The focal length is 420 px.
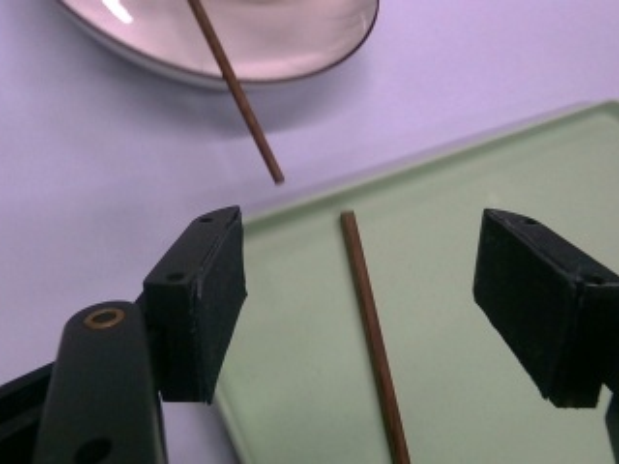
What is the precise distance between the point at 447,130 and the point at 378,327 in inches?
5.55

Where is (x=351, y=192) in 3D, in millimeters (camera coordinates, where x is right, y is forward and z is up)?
(21, 208, 20)

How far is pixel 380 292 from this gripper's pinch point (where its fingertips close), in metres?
0.095

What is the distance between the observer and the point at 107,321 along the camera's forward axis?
0.229ft

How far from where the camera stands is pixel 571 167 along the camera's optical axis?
0.288 metres

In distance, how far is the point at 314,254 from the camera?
0.194 m

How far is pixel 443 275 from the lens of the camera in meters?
0.216

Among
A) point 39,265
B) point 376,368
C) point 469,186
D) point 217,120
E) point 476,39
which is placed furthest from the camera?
point 476,39

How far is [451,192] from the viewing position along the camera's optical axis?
239 mm

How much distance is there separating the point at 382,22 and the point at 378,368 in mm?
223

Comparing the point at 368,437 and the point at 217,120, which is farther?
the point at 217,120

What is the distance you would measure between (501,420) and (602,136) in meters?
0.242

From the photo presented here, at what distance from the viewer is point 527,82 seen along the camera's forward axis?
12.28 inches

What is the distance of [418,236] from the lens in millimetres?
219

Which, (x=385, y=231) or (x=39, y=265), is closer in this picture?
(x=39, y=265)

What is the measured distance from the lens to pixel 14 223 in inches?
6.35

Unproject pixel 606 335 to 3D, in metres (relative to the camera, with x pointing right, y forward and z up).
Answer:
(0.051, 0.070, -0.018)

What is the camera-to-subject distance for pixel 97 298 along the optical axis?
0.161 meters

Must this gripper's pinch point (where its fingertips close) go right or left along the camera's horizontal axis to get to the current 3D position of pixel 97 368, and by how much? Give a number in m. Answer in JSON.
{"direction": "left", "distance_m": 0.042}

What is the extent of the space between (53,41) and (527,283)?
8.58 inches

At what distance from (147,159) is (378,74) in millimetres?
149

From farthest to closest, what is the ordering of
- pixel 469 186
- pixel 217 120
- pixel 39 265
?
1. pixel 469 186
2. pixel 217 120
3. pixel 39 265

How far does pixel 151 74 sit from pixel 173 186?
2.39 inches

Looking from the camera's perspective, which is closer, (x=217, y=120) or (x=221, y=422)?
(x=221, y=422)

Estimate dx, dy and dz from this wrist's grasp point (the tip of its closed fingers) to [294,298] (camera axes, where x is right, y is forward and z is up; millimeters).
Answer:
(-19, 72, -27)

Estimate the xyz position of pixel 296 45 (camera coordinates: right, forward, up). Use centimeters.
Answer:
(-0.7, 23.2, 10.3)

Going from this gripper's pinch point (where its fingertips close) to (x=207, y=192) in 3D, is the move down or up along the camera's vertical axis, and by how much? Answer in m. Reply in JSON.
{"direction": "up", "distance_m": 0.020}
